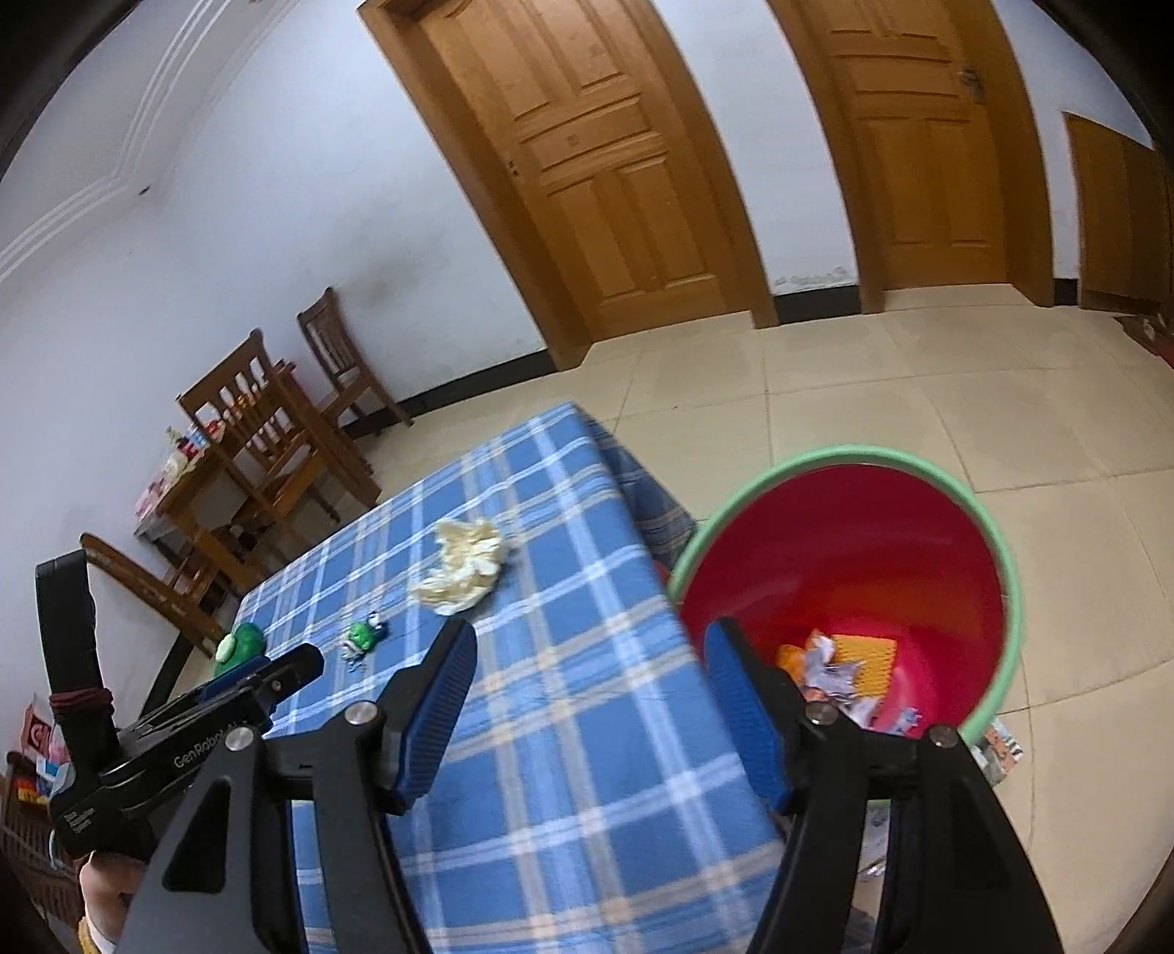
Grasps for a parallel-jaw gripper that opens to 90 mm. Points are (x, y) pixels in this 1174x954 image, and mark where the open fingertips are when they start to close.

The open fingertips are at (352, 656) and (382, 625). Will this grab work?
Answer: No

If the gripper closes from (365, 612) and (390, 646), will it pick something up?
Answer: Yes

